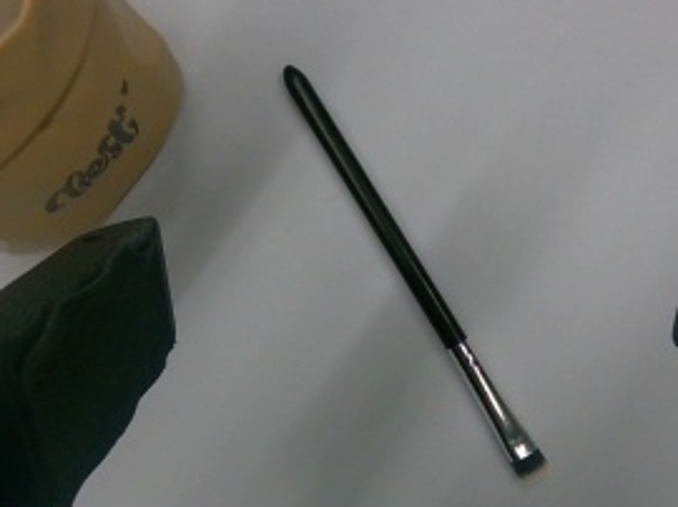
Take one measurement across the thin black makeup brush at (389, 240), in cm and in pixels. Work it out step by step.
Real span ≈ 14.9 cm
Opposite edges: (284, 71), (532, 469)
Apparent span = √((532 - 284)² + (469 - 71)²) = 469 px
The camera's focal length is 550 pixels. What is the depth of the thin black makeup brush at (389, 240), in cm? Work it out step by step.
Depth = focal length · real span / apparent span = 550 · 14.9 / 469 = 17.5 cm
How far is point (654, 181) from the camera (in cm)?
17.4
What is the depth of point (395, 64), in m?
0.177
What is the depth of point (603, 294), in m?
0.173
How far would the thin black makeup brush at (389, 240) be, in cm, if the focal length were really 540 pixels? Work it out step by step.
Depth = focal length · real span / apparent span = 540 · 14.9 / 469 = 17.2 cm
